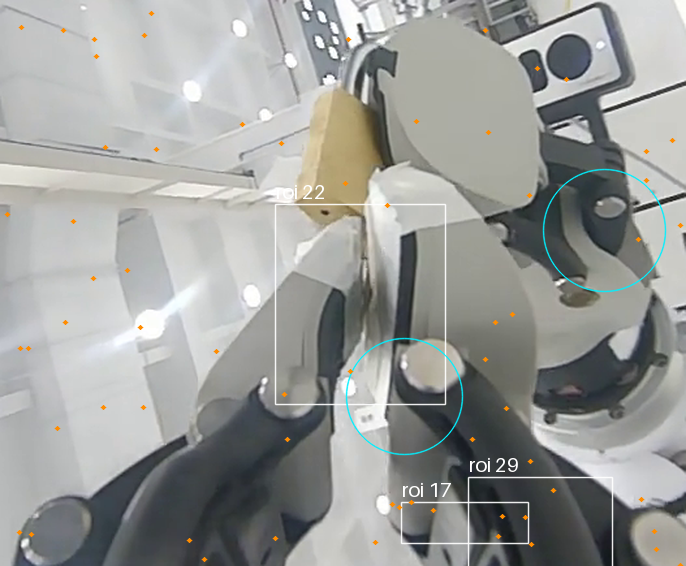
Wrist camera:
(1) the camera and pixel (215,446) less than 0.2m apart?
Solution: yes
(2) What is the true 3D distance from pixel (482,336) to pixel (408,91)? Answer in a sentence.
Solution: A straight line from pixel (482,336) to pixel (408,91) would be 0.093m long.
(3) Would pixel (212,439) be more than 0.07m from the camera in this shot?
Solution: yes
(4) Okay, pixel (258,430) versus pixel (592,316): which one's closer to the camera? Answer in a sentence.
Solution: In the depth comparison of pixel (258,430) and pixel (592,316), the closer one is pixel (258,430).
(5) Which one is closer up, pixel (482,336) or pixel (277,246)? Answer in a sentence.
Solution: Pixel (482,336) and pixel (277,246) differ in depth, and the closer of them is pixel (482,336).
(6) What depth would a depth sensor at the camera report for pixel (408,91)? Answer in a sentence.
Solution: The range from the camera to pixel (408,91) is 0.178m.
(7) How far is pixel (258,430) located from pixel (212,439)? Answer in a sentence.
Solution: As the crow flies, pixel (258,430) to pixel (212,439) is 0.007m.
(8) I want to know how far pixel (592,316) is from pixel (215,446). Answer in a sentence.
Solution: distance from pixel (592,316) to pixel (215,446) is roughly 0.173m
